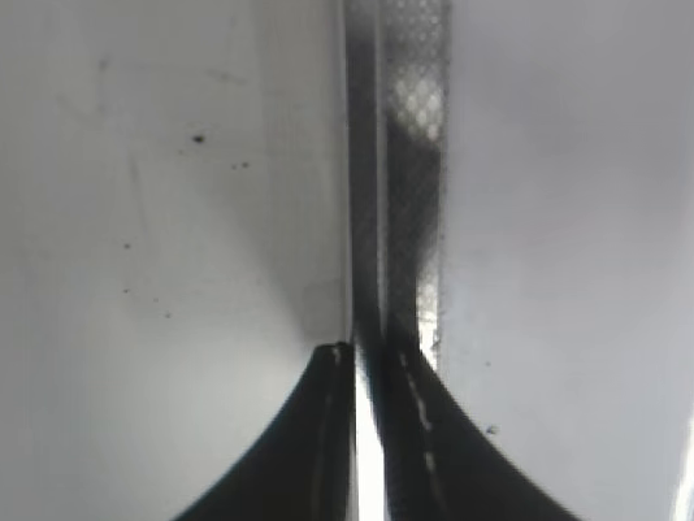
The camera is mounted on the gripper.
[request] What's the distance to pixel (200,90) from the camera position? Roughly is fine.
[reply] Roughly 108 mm
[request] dist pixel (200,90) to pixel (679,68)? Roughly is fine.
[reply] Roughly 84 mm
[request] What distance is there between pixel (456,211) and pixel (298,81)? Roughly is fine.
[reply] Roughly 38 mm
[request] Depth reading at pixel (640,496)? Roughly is fine.
[reply] Roughly 149 mm
[request] If I'm looking through this camera, how far away is pixel (679,68)? Roughly is fine.
[reply] Roughly 112 mm
